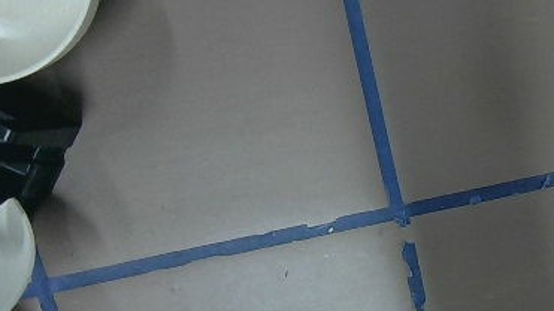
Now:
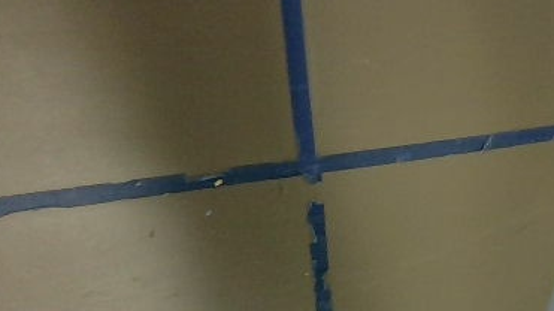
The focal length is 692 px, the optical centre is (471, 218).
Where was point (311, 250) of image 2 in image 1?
[409, 283]
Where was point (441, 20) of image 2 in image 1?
[488, 84]
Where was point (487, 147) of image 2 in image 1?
[546, 185]
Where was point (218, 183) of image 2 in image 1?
[331, 230]
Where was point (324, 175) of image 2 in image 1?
[412, 219]
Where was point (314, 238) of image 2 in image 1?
[410, 273]
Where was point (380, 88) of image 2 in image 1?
[447, 144]
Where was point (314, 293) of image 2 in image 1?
out of view
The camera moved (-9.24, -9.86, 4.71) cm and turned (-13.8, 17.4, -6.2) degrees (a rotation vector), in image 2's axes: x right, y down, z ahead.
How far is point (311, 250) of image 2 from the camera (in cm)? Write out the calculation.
Match in image 1: (409, 283)
Lens distortion: small
With the camera's turn undone = (409, 283) rotated by (13.8, -17.4, 6.2) degrees = (184, 93)
Parallax in y = 93 − 250 = -157 px
Pixels from centre = 93 − 218 = -125 px
Depth = (focal length × move down − pixels from centre × move ahead) ÷ parallax = (692 × (-9.86) − (-125) × 4.71) ÷ (-157) = (-6823.12 − (-588.75)) ÷ (-157) = -6234.37 ÷ (-157) = 39.7 cm
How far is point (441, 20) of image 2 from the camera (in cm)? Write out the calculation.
Match in image 1: (488, 84)
Lens distortion: small
With the camera's turn undone = (488, 84) rotated by (13.8, -17.4, 6.2) degrees = (291, -120)
Parallax in x = 291 − 441 = -150 px
Pixels from centre = 291 − 471 = -180 px
Depth = (focal length × move right − pixels from centre × move ahead) ÷ parallax = (692 × (-9.24) − (-180) × 4.71) ÷ (-150) = (-6394.08 − (-847.8)) ÷ (-150) = -5546.28 ÷ (-150) = 37.0 cm
